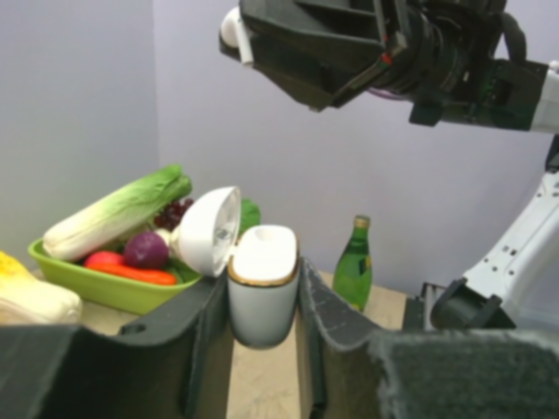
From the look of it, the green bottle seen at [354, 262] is 0.59 m from the camera.
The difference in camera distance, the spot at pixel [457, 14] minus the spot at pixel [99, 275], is -0.27 m.
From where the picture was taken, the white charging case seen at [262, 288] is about 0.10 m away.
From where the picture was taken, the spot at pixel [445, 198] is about 0.68 m away.
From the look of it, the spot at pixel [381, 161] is 0.71 m from the camera.
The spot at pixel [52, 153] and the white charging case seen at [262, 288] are 0.73 m apart.
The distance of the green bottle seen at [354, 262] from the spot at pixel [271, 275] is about 0.51 m.
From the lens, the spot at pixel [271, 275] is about 0.10 m away.
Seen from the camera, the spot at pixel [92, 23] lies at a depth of 0.69 m.
